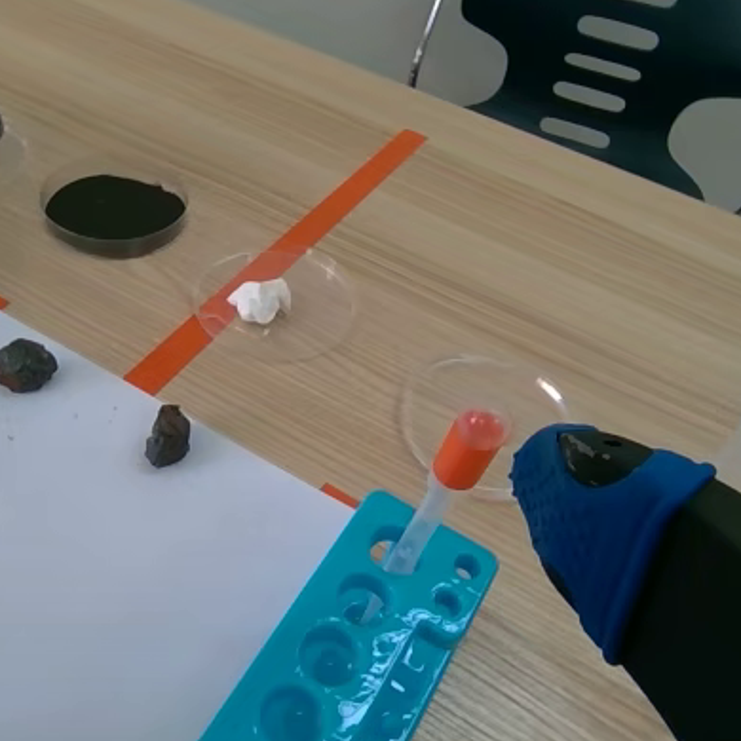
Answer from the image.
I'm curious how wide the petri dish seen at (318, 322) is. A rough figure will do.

around 9cm

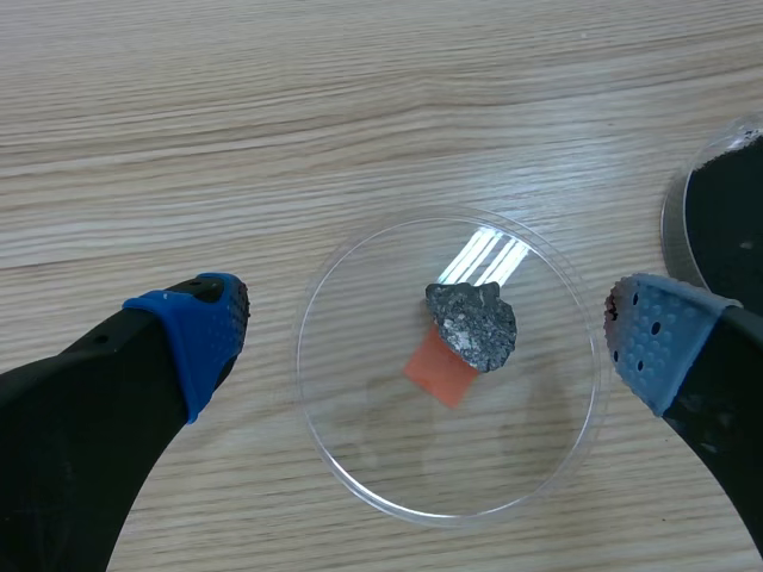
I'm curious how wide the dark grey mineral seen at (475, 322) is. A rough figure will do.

around 2cm

